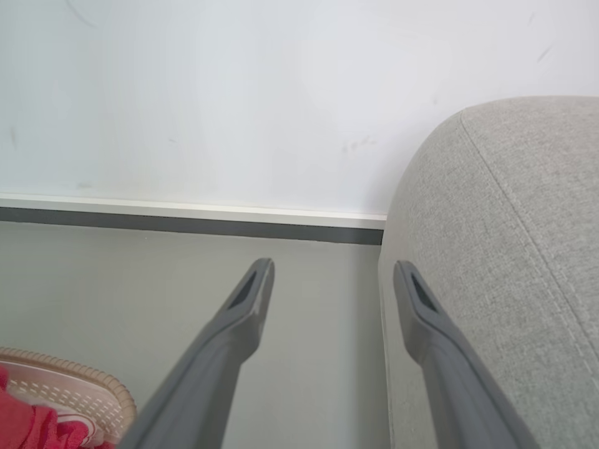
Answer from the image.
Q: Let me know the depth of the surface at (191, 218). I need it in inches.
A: About 24.0 inches.
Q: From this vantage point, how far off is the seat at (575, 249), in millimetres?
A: Around 124 millimetres.
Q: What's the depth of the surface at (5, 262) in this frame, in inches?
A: Around 22.2 inches.
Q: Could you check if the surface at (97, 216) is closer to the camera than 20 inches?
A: nope
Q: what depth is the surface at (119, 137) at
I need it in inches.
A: Estimated at 20.3 inches.
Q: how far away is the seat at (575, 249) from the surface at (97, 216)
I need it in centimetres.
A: ~72.6 centimetres
